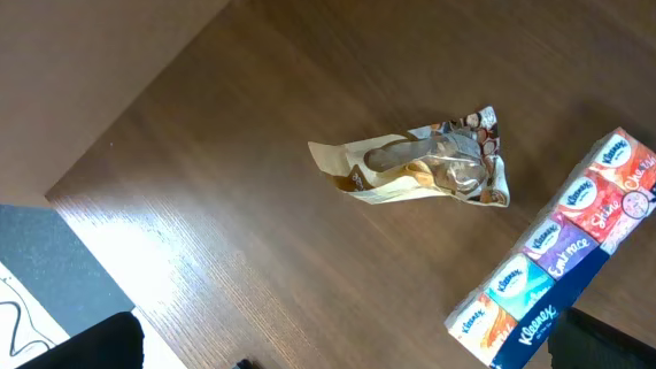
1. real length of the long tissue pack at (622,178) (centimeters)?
The actual length of the long tissue pack at (622,178) is close to 26 centimetres.
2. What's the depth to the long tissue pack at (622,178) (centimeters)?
Judging by eye, the long tissue pack at (622,178) is 36 centimetres from the camera.
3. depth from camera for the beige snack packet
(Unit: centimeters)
The depth of the beige snack packet is 39 centimetres.
